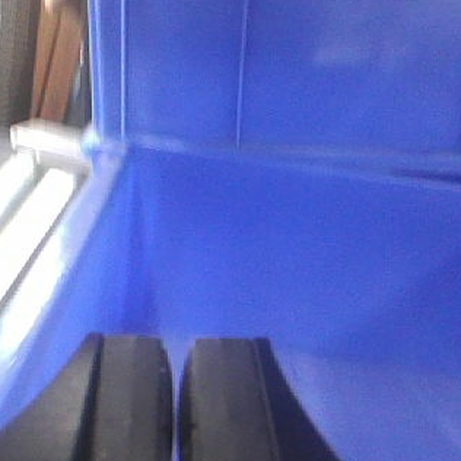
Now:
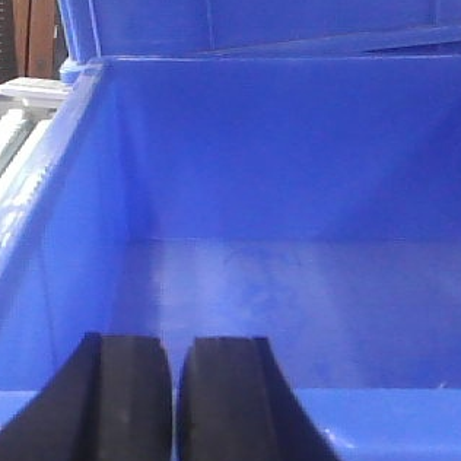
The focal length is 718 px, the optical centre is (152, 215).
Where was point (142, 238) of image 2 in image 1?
[136, 322]
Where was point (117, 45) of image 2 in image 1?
[142, 125]
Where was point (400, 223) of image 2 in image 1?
[402, 348]
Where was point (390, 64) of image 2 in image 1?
[413, 189]
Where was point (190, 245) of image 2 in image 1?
[184, 338]
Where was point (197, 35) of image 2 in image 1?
[224, 128]
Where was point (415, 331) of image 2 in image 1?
out of view
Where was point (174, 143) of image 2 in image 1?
[184, 233]
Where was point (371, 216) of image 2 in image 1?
[373, 336]
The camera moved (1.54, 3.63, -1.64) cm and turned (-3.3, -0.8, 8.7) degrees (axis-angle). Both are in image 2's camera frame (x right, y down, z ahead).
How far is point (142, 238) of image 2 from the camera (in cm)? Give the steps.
Match in image 1: (136, 322)
Lens distortion: small
With the camera's turn undone = (136, 322) rotated by (3.3, 0.8, -8.7) degrees = (159, 281)
Shift in y = 281 - 238 = 43 px
Pixels from centre = 281 - 215 = 66 px
Depth = (focal length * move down - pixels from centre * move ahead) / shift = (718 * 3.63 - 66 * (-1.64)) / 43 = (2606.34 - (-108.24)) / 43 = 2714.58 / 43 = 63.1 cm
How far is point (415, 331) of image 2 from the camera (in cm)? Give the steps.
Match in image 1: out of view, so can't triangulate
Estimated depth ~ 51.3 cm
